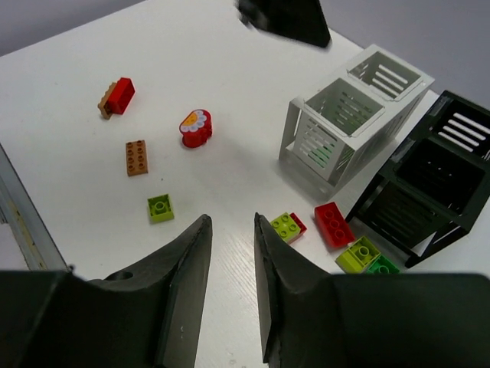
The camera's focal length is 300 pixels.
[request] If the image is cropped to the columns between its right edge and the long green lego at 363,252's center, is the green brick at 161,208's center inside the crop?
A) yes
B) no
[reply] B
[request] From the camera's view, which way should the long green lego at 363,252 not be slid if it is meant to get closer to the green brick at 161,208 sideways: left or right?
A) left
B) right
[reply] B
